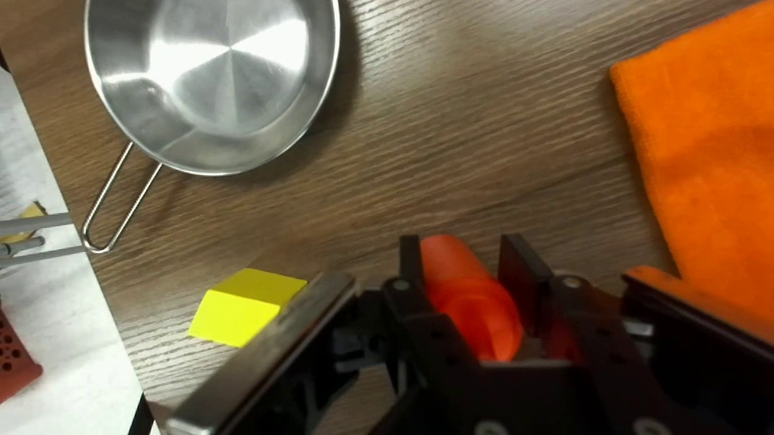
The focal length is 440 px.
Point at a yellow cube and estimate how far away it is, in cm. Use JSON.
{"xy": [244, 307], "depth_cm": 22.3}
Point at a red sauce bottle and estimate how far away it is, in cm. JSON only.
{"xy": [471, 295], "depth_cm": 13.6}
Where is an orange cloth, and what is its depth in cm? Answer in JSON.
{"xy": [713, 150], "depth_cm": 20.3}
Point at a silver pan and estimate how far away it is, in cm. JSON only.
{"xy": [212, 84], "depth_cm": 24.7}
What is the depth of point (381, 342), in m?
0.122
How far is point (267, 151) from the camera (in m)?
0.231
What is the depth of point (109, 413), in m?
1.154
